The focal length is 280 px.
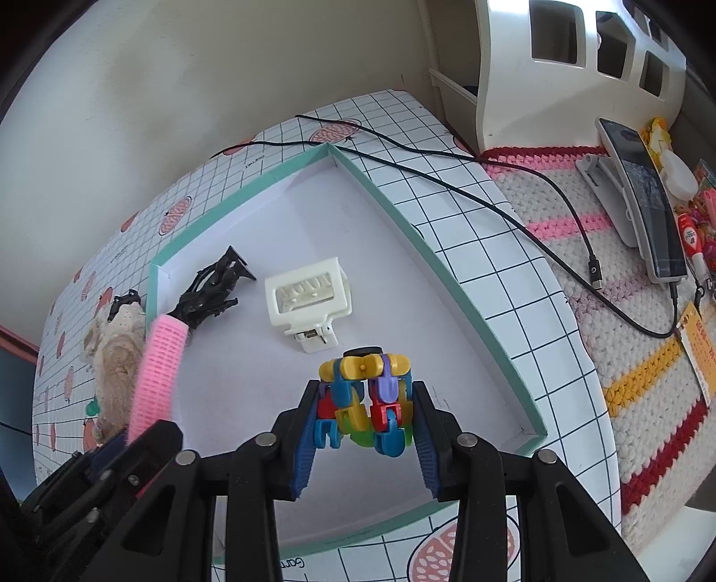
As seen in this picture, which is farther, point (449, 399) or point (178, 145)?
point (178, 145)

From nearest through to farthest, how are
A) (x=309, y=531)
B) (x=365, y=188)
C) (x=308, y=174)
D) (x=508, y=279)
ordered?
(x=309, y=531) → (x=508, y=279) → (x=365, y=188) → (x=308, y=174)

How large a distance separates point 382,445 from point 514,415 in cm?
8.7

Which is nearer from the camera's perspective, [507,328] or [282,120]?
[507,328]

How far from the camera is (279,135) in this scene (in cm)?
32.6

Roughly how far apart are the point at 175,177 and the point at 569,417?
701mm

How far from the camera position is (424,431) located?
90mm

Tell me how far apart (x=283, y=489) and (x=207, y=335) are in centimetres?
18.2

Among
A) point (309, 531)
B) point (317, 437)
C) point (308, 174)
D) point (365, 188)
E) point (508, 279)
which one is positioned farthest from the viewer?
point (308, 174)

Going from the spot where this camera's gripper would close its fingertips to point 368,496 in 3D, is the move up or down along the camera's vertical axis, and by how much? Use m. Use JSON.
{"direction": "down", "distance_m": 0.067}

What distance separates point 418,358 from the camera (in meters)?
0.161

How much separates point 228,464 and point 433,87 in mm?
574

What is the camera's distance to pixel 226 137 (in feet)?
1.307

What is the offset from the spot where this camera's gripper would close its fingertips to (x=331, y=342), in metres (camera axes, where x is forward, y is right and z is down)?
(0.043, -0.021, -0.020)

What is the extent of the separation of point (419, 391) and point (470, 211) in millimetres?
159

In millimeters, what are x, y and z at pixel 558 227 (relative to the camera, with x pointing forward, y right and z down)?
(181, 164, -75)

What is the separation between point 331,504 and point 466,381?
4.28 inches

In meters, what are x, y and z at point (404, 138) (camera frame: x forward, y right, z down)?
(0.254, 0.045, -0.195)

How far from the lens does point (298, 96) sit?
0.366m

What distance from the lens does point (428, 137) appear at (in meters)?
0.246

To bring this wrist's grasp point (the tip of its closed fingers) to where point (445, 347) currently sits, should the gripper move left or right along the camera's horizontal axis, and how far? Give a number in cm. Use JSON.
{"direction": "right", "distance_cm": 4.8}

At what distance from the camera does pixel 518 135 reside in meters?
0.197

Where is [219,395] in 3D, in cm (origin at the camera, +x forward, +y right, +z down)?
(18.2, -10.8, 6.0)

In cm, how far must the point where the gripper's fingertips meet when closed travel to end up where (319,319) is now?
5.2

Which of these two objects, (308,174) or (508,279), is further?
(308,174)

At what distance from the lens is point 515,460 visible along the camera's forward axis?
0.234 ft

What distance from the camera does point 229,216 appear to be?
0.247 metres
